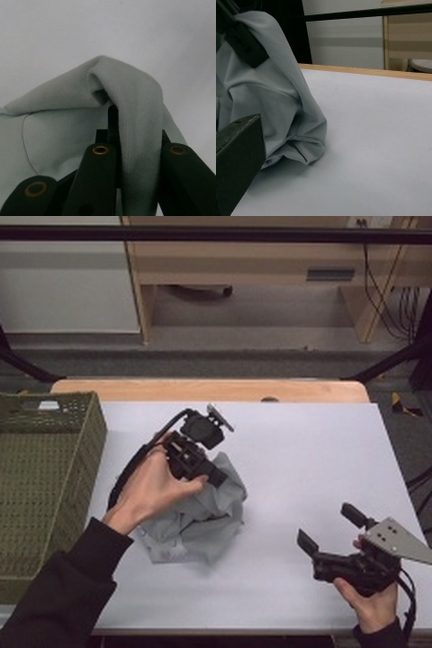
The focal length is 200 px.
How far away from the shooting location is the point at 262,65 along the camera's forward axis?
0.718 ft

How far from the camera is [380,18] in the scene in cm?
142.9

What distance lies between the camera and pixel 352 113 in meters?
0.361

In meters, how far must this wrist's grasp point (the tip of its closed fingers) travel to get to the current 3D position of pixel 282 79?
0.136

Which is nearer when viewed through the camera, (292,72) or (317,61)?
(292,72)

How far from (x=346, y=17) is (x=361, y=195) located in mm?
1244

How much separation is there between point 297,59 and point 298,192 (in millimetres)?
1566

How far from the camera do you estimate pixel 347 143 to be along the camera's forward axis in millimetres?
289

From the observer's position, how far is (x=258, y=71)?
219 millimetres

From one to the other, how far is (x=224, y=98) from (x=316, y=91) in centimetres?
25.9

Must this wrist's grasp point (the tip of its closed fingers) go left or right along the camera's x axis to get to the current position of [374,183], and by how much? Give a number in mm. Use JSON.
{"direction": "right", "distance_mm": 41}

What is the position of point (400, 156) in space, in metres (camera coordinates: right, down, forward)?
(0.099, 0.064, 0.247)

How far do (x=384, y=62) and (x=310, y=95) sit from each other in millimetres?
1495

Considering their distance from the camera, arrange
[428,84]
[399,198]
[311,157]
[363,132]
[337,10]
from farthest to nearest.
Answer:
[337,10]
[428,84]
[363,132]
[311,157]
[399,198]

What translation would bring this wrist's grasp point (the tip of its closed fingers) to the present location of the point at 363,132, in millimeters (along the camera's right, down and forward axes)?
(44, 33, 194)

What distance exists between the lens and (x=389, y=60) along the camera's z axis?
158.9 cm

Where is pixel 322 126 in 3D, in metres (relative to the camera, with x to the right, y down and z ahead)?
(-0.001, 0.024, 0.255)

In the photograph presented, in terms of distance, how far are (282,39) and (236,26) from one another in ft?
0.149

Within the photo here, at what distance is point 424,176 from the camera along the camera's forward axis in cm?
21.6

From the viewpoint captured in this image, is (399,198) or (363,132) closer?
(399,198)

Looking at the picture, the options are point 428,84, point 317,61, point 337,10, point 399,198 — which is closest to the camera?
point 399,198

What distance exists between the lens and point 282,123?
0.754 feet

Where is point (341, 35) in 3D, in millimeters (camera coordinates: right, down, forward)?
(153, -622, 1670)

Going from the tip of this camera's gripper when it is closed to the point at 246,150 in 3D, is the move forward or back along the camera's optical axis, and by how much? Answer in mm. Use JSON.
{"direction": "back", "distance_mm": 34}

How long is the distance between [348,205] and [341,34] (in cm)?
163.7

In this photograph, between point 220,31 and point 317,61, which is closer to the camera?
point 220,31

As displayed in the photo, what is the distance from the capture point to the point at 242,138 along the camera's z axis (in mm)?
75
